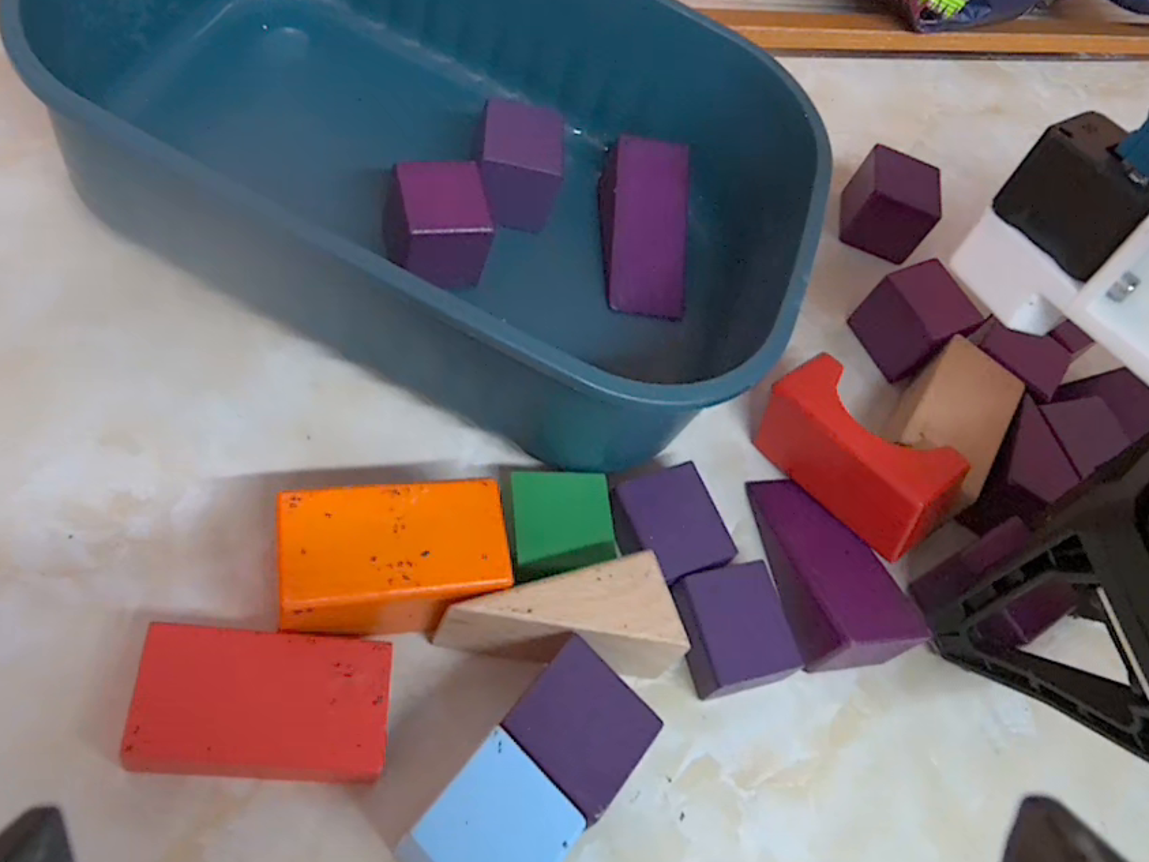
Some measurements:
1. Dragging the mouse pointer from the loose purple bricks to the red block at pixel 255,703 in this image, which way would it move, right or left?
left
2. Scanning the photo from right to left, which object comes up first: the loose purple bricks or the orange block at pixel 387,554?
the loose purple bricks
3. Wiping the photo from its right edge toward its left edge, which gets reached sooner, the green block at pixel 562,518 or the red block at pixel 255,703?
the green block
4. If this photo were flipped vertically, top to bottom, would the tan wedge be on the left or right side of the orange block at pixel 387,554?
right
